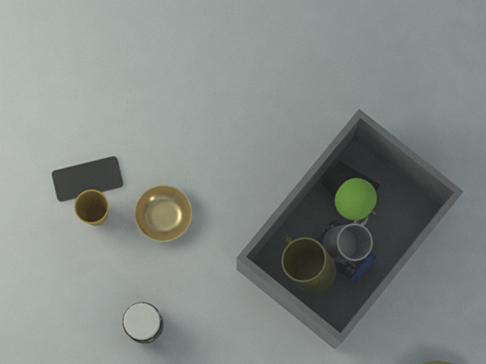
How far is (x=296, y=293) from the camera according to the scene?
10.450 feet

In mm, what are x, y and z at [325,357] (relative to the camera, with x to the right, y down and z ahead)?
(169, 361, 3167)

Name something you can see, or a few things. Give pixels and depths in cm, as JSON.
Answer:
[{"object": "jar", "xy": [143, 323], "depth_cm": 306.8}, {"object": "phone", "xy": [87, 178], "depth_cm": 321.7}]

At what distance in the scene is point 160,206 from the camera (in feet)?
10.539

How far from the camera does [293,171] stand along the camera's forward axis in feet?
10.596

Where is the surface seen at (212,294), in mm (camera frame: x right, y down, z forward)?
(-63, 233, 3187)

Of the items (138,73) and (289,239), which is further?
(138,73)

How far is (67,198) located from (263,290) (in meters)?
0.451

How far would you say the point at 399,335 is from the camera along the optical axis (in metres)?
3.175

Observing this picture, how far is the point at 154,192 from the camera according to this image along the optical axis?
320.3 cm

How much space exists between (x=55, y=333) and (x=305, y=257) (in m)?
0.540

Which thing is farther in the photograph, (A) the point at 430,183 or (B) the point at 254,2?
(B) the point at 254,2

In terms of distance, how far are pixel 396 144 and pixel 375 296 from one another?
302 millimetres

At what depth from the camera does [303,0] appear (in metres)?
3.289

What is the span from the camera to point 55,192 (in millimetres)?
3213

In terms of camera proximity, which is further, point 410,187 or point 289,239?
point 410,187

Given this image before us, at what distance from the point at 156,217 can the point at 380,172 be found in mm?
477

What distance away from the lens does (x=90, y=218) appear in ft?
10.523
